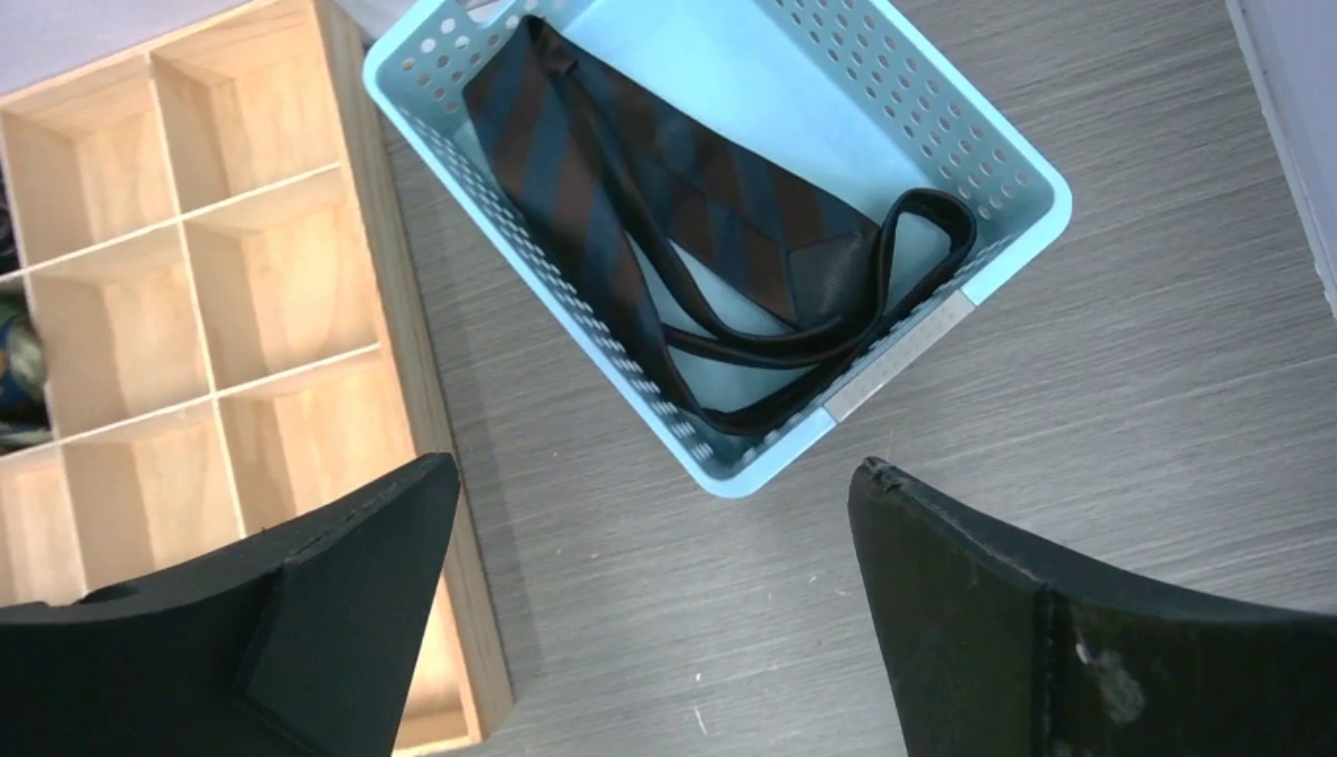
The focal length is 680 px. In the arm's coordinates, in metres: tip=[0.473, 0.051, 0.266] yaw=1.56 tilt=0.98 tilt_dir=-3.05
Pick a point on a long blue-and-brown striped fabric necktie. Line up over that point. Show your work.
Long blue-and-brown striped fabric necktie: at (615, 172)
Spot straight below the gripper: (711, 460)
Error right in the image ~ -0.055 m
Error up in the image ~ 0.162 m
Image right, in the arm's axes = (cos(yaw), sin(yaw)) = (cos(1.56), sin(1.56)) = (0.011, 1.000)
Image up, in the arm's axes = (-sin(yaw), cos(yaw)) = (-1.000, 0.011)
Move = error right * image right + error up * image up = -0.055 * (0.011, 1.000) + 0.162 * (-1.000, 0.011) = (-0.163, -0.053) m
Goal = tip + move = (0.473, 0.051) + (-0.163, -0.053) = (0.310, -0.002) m
Length of the move = sqrt((-0.163)**2 + (-0.053)**2) = 0.171 m
Lined up to begin with (within 0.02 m)? 0.171 >= 0.02, so no
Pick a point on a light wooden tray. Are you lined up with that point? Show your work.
Light wooden tray: at (215, 276)
Spot straight below the gripper: (711, 460)
Error right in the image ~ -0.301 m
Error up in the image ~ 0.111 m
Image right, in the arm's axes = (cos(yaw), sin(yaw)) = (cos(1.56), sin(1.56)) = (0.011, 1.000)
Image up, in the arm's axes = (-sin(yaw), cos(yaw)) = (-1.000, 0.011)
Move = error right * image right + error up * image up = -0.301 * (0.011, 1.000) + 0.111 * (-1.000, 0.011) = (-0.114, -0.300) m
Goal = tip + move = (0.473, 0.051) + (-0.114, -0.300) = (0.359, -0.249) m
Length of the move = sqrt((-0.114)**2 + (-0.300)**2) = 0.321 m
Lined up (within 0.02 m)? 0.321 >= 0.02, so no
